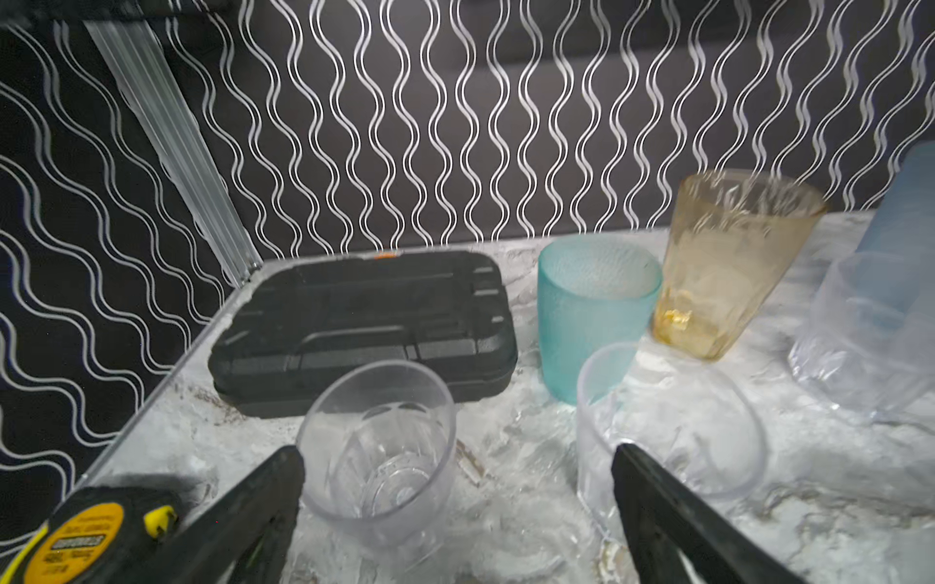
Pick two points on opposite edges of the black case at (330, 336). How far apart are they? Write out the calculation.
True size: about 23.7 cm
Endpoints: (214, 346), (512, 321)
Apparent size = sqrt((512 - 214)^2 + (346 - 321)^2) = 299 px
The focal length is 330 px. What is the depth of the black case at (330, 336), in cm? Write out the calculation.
Depth = focal length * true size / apparent size = 330 * 23.7 / 299 = 26.2 cm
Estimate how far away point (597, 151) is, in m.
0.469
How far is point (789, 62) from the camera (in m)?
0.416
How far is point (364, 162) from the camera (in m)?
0.468
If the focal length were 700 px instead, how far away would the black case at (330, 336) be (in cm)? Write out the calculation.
Depth = focal length * true size / apparent size = 700 * 23.7 / 299 = 55.5 cm
